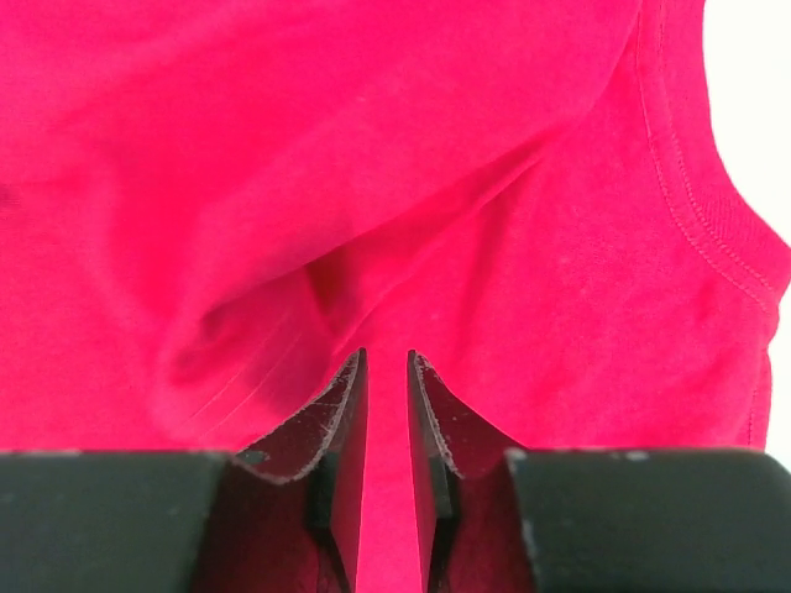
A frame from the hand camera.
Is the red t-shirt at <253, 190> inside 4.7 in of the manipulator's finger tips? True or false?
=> true
